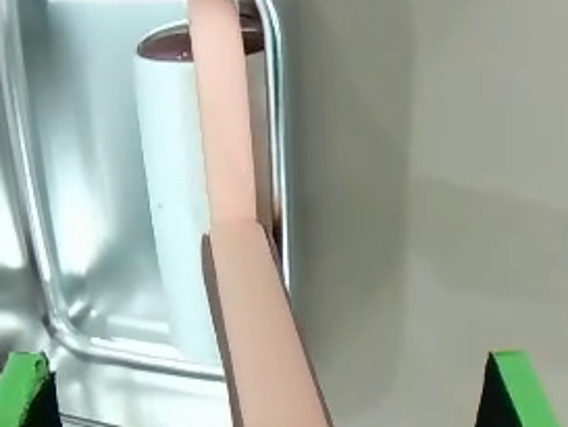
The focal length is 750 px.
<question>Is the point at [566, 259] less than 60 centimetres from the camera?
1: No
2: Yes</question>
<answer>2</answer>
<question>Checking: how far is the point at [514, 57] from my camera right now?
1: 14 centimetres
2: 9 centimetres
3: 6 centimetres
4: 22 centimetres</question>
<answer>4</answer>
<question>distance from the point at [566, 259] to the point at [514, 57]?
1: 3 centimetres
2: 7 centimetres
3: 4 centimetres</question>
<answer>2</answer>
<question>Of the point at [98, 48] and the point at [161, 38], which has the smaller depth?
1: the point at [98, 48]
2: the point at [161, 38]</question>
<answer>2</answer>
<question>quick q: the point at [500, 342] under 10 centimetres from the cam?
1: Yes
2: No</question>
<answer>2</answer>
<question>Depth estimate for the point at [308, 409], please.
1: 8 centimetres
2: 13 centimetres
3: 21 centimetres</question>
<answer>2</answer>
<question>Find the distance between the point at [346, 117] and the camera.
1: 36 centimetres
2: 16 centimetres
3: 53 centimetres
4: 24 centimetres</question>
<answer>4</answer>
